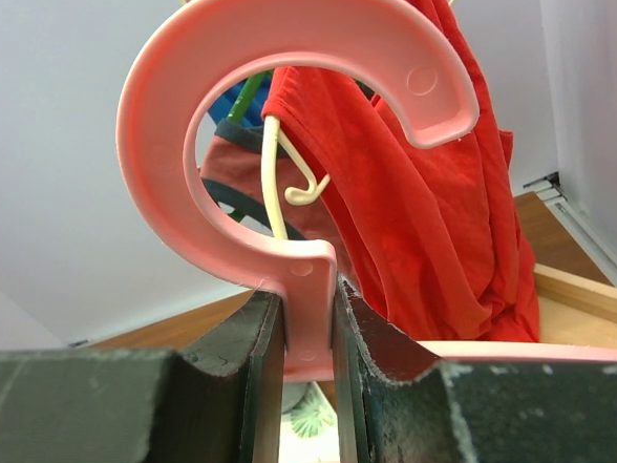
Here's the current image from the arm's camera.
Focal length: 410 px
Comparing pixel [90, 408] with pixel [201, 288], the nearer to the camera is pixel [90, 408].
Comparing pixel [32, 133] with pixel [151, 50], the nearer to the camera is pixel [151, 50].
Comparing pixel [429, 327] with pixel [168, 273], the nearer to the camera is pixel [429, 327].
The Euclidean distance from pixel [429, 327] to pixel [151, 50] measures 41.5 cm.
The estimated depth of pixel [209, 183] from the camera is 33.8 cm.
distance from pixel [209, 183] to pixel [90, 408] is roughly 31.8 cm
